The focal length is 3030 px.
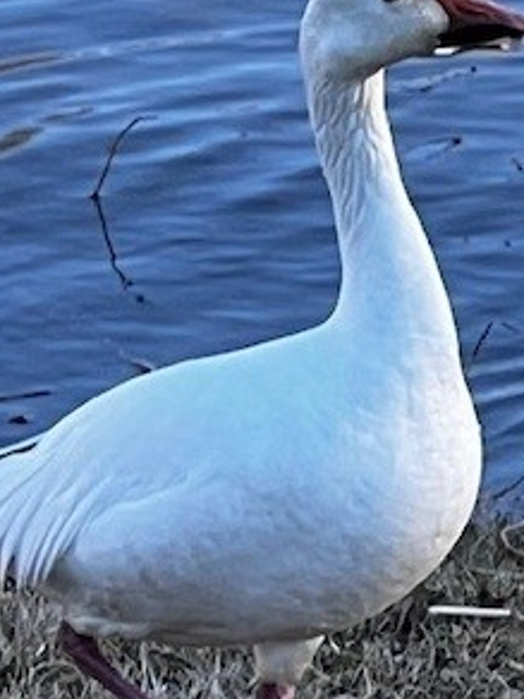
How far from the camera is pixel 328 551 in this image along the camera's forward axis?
4462mm

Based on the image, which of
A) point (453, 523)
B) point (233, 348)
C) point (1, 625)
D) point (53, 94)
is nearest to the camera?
point (453, 523)

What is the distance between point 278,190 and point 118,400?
424 centimetres

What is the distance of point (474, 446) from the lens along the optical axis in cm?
465

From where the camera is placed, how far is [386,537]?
4.47 meters

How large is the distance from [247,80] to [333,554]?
18.0ft

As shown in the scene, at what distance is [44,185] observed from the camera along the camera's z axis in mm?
9273

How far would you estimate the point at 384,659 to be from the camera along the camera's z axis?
5.55m

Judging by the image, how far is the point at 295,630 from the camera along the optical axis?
4.68 metres

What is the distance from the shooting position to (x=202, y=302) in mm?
8516

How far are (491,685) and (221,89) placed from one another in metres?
4.59

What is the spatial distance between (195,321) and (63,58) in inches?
79.0

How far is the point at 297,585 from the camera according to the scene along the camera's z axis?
14.8 feet

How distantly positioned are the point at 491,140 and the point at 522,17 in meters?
4.62

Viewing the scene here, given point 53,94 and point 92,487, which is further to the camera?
point 53,94

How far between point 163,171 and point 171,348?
1152mm

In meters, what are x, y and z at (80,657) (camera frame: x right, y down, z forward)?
(-0.30, 0.51, 4.99)

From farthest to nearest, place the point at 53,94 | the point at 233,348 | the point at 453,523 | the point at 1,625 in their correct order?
the point at 53,94 > the point at 233,348 > the point at 1,625 > the point at 453,523

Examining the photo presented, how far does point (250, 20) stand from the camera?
10252 mm

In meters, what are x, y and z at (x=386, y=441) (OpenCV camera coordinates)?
(0.18, 0.14, 4.48)

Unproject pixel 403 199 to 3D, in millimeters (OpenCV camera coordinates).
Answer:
(223, -236, 4791)

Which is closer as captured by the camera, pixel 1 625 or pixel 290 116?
pixel 1 625

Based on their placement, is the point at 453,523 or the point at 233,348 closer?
the point at 453,523
